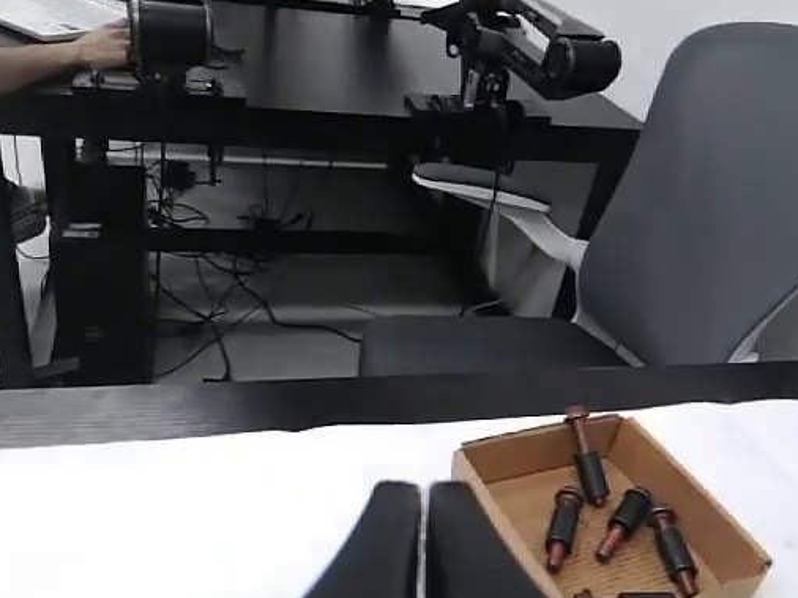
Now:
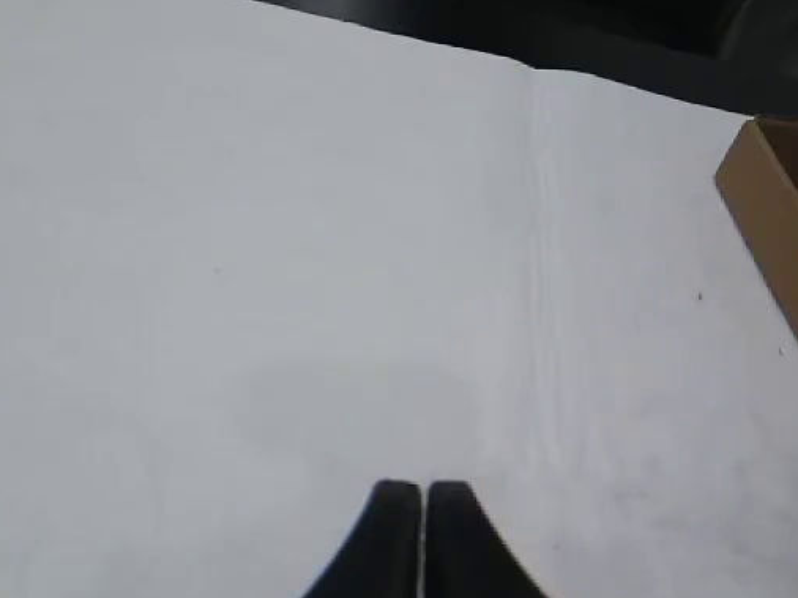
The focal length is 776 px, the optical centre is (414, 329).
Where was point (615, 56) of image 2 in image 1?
[359, 395]
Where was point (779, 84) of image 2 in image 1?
[489, 380]
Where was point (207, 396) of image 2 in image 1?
out of view
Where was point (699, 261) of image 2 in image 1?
hidden
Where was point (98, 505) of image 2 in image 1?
out of view
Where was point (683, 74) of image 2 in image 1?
[414, 395]
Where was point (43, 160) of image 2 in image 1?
out of view
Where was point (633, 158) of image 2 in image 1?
hidden
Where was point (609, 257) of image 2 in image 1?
out of view
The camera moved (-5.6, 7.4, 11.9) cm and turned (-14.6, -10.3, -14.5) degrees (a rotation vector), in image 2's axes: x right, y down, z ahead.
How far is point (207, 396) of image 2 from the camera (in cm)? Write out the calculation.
Same point in image 1: out of view, so can't triangulate
Estimated depth ≈ 27.9 cm
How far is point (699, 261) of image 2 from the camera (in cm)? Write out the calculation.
Same point in image 1: hidden, so can't triangulate
Estimated depth ≈ 39.2 cm
